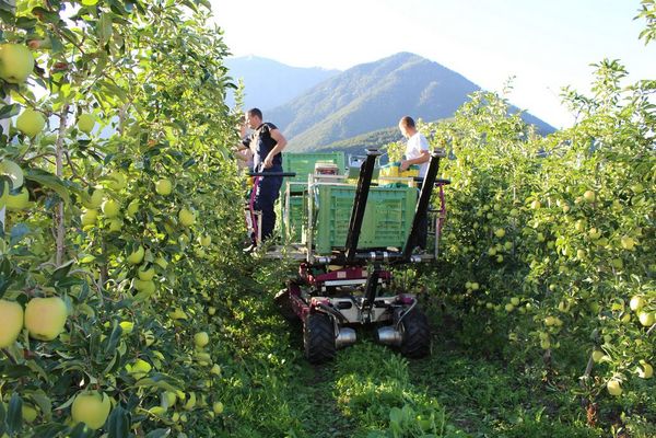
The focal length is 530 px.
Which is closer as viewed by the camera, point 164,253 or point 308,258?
point 164,253

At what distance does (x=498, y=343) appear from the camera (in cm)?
561

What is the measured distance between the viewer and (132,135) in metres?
2.18

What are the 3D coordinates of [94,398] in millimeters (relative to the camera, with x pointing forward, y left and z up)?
(1176, 514, -394)

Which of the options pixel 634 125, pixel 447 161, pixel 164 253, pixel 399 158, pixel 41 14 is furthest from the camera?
pixel 399 158

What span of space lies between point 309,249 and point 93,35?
3.79 meters

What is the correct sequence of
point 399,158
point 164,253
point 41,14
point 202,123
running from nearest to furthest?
point 41,14, point 164,253, point 202,123, point 399,158

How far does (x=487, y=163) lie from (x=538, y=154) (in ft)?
1.84

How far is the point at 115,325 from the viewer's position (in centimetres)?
131

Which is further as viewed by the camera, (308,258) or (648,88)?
(308,258)

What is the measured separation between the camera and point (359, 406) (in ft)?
13.5

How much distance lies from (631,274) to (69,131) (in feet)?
11.0

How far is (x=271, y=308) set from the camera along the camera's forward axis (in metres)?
6.69

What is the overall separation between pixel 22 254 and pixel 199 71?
1.72 metres

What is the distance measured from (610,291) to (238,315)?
3.43m

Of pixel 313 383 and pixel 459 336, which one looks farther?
pixel 459 336

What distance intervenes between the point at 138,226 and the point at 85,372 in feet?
3.64

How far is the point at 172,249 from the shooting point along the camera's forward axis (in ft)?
7.39

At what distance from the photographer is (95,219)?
2.09 meters

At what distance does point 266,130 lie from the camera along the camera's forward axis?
6.46 meters

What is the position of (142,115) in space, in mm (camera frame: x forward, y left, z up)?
(2264, 785, 438)

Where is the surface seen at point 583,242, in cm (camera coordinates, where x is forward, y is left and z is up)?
(378, -180, -17)

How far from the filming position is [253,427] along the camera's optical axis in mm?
3910
